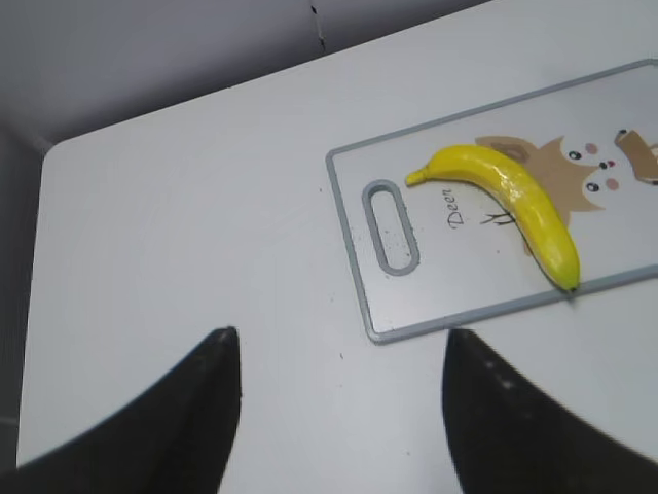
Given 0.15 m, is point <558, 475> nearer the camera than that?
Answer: Yes
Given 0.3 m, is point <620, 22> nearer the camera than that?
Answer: No
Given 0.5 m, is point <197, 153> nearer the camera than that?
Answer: No
